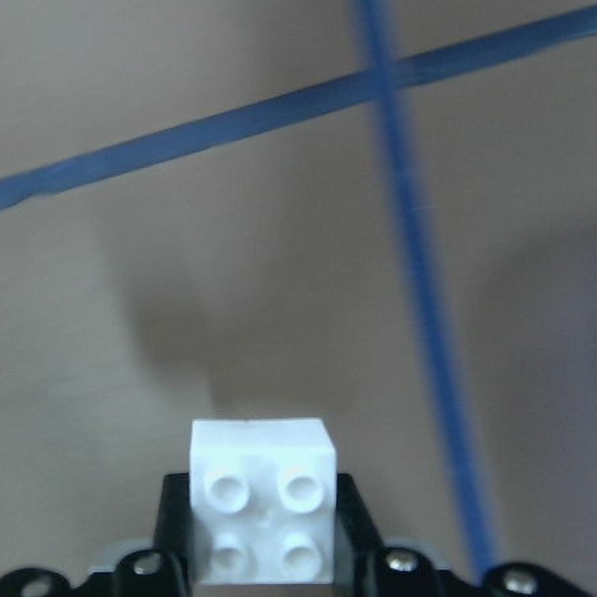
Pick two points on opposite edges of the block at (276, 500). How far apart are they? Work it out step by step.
Actual size ≈ 3.4 cm
Edge pixels: (190, 502), (334, 500)
Size in the image = √((334 − 190)² + (502 − 500)²) = 144 px
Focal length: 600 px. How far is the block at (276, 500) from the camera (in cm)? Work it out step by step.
Depth = focal length × actual size / size in the image = 600 × 3.4 / 144 = 14.2 cm
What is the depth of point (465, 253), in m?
0.210
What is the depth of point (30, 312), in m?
0.217
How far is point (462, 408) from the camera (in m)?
0.215
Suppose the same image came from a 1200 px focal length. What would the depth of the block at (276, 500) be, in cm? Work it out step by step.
Depth = focal length × actual size / size in the image = 1200 × 3.4 / 144 = 28.3 cm
